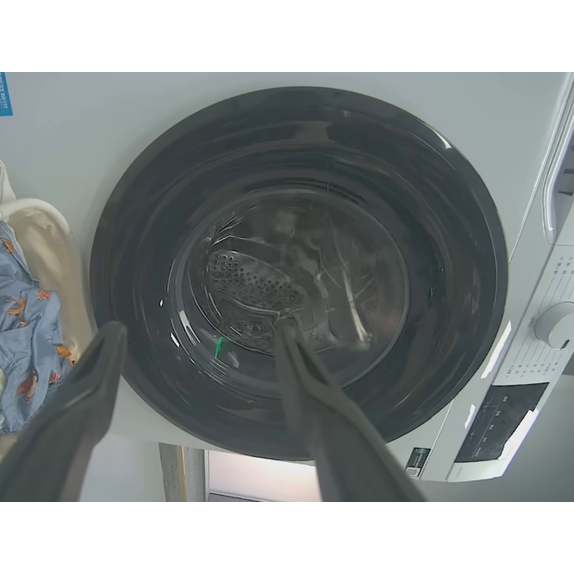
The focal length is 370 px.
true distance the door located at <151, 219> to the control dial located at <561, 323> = 0.482 m
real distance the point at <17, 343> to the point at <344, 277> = 0.396 m
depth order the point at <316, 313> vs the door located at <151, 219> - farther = the point at <316, 313>
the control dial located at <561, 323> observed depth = 0.484 m
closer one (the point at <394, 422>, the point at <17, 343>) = the point at <17, 343>
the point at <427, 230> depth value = 0.420 m
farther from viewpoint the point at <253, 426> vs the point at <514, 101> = the point at <253, 426>
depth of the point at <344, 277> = 0.502 m
